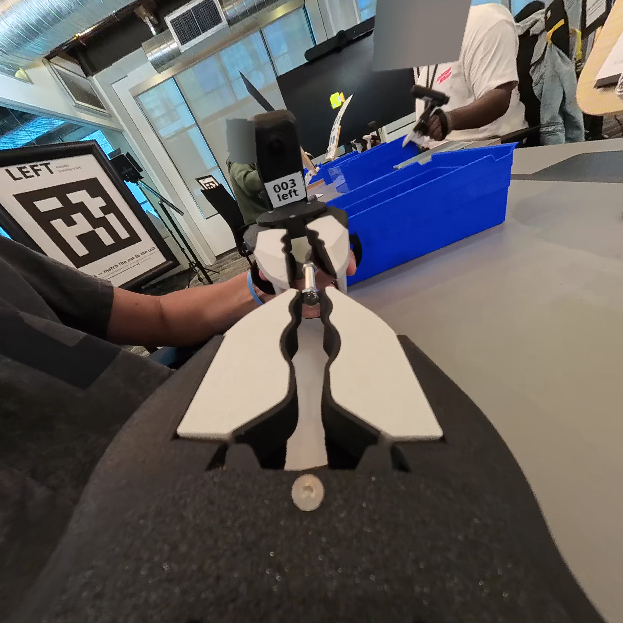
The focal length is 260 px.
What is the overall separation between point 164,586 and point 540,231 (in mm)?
456

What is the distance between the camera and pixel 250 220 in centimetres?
218.0

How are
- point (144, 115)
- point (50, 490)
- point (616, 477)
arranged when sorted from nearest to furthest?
point (616, 477) < point (50, 490) < point (144, 115)

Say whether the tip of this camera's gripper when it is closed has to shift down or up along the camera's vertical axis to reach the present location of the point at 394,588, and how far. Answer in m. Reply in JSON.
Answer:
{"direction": "down", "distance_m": 0.051}

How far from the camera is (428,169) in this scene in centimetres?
52.6

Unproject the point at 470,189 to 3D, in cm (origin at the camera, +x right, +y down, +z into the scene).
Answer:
(21.9, -16.8, 35.9)

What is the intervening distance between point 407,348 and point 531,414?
5.66 inches

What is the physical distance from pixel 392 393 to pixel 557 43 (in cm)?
155.2

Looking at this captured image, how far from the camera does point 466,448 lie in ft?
0.198

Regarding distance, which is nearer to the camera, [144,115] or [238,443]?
[238,443]

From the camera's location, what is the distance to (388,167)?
911 mm

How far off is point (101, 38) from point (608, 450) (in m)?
5.485

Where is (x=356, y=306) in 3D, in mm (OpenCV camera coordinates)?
(19, -2, 111)

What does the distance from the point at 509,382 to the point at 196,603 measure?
0.221 m

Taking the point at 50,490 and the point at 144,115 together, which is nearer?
the point at 50,490

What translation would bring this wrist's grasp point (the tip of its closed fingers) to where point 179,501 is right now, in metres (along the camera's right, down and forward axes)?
(-0.024, 0.044, -0.096)

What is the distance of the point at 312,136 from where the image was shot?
346.7cm

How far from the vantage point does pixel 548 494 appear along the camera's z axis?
134mm

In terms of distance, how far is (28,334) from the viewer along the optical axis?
0.229 metres

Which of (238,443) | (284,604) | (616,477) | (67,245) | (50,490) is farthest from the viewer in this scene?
(67,245)

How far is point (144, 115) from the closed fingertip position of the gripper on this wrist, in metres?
5.581

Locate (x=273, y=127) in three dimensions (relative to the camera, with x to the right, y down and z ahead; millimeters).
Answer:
(-33, -159, 225)

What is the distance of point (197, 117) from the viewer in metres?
4.236

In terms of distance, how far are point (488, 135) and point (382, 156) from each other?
566 mm

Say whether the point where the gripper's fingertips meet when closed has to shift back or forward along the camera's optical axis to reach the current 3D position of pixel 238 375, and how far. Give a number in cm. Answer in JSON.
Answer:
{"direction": "back", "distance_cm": 6.5}

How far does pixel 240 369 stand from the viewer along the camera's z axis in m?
0.080

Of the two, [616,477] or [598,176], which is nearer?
[616,477]
